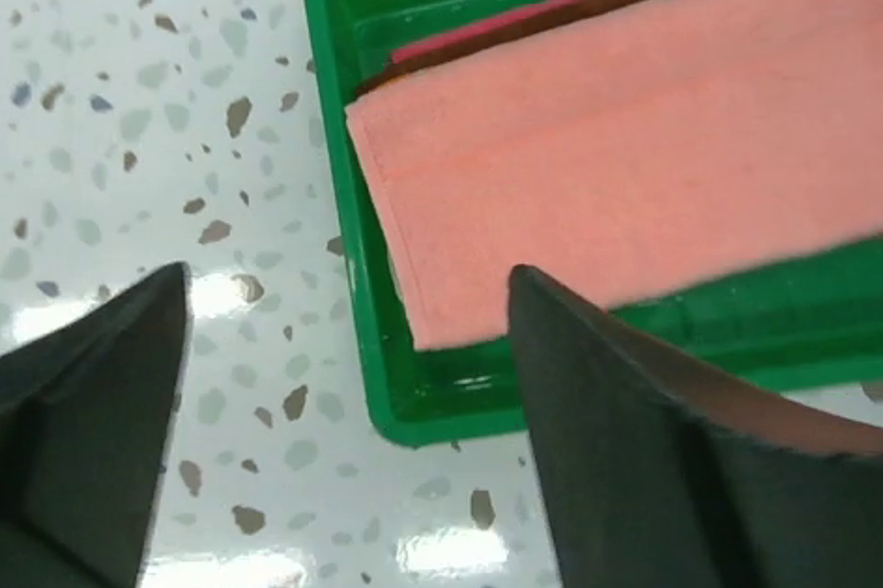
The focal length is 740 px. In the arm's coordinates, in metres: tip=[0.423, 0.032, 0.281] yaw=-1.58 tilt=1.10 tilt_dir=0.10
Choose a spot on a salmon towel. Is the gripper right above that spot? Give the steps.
Salmon towel: pixel (657, 147)
Going straight down, the gripper lands at: (433, 321)
Gap right in the image ≈ 0.101 m
Gap up in the image ≈ 0.076 m
Image right, in the arm's axes = (cos(yaw), sin(yaw)) = (cos(-1.58), sin(-1.58)) = (-0.009, -1.000)
Image up, in the arm's axes = (-sin(yaw), cos(yaw)) = (1.000, -0.009)
Move = gap right × image right + gap up × image up = 0.101 × (-0.009, -1.000) + 0.076 × (1.000, -0.009) = (0.075, -0.102) m
New position = tip + move = (0.423, 0.032) + (0.075, -0.102) = (0.498, -0.070) m
Distance to move = √(0.075² + (-0.102)²) = 0.127 m
Lined up (within 0.02 m)? 0.127 ≥ 0.02, so no
